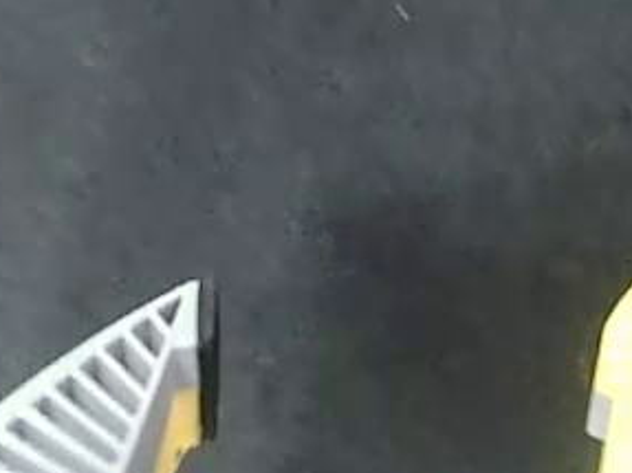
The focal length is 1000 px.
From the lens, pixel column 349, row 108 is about 15.4 centimeters away.
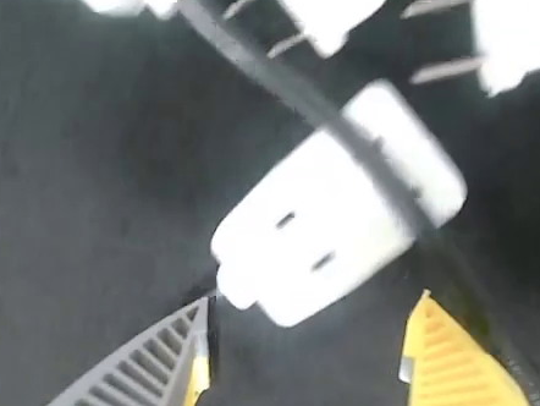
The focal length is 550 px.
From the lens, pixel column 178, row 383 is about 10.2 centimeters away.
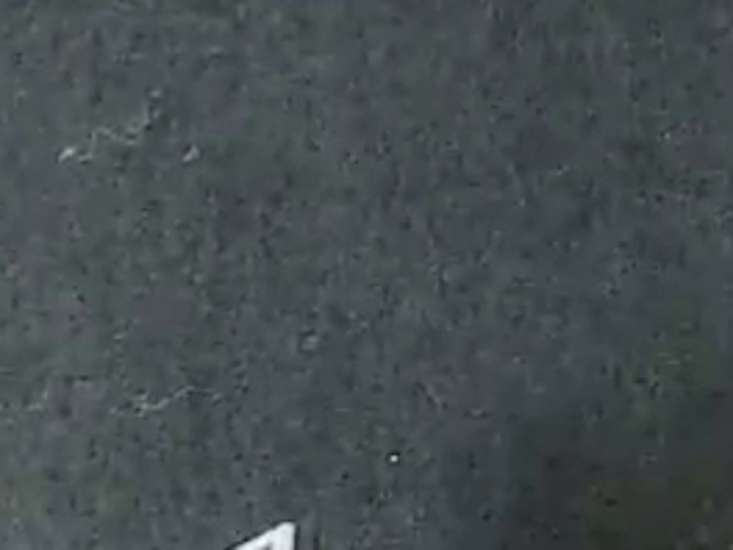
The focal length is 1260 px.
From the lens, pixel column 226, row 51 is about 17.4 centimeters away.
